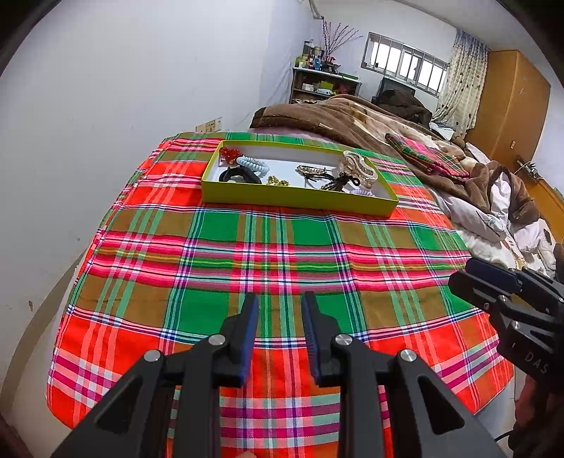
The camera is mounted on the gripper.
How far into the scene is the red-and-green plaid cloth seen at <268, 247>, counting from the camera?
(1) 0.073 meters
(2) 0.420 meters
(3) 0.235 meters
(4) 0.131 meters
3
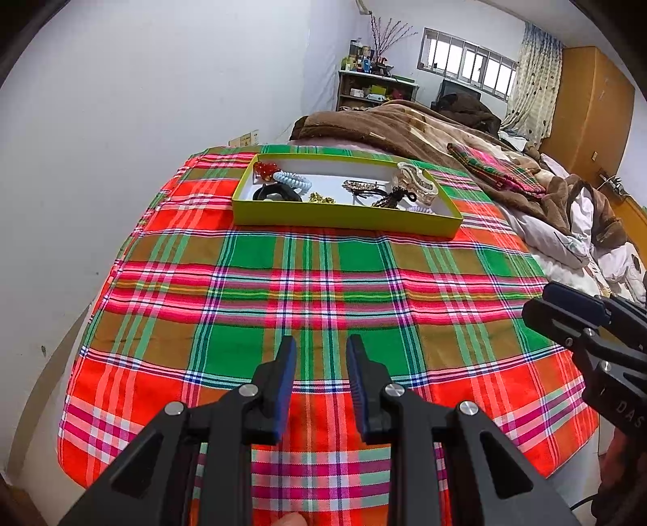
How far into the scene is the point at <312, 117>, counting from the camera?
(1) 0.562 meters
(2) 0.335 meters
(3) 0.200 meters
1
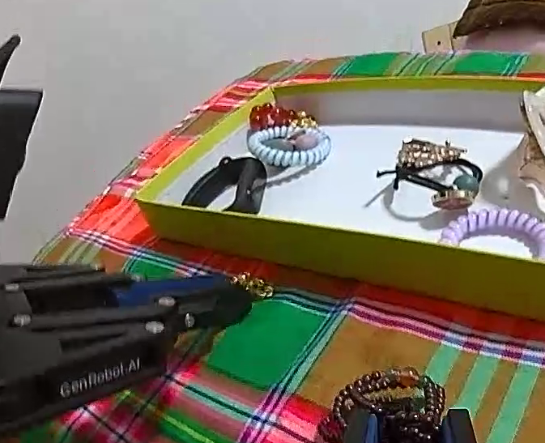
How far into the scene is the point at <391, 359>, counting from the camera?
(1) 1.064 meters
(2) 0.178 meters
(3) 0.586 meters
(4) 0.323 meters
2
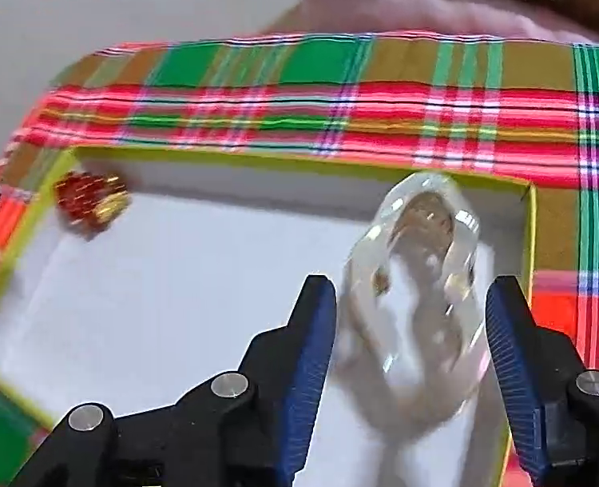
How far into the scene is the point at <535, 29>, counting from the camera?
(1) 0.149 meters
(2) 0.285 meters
2
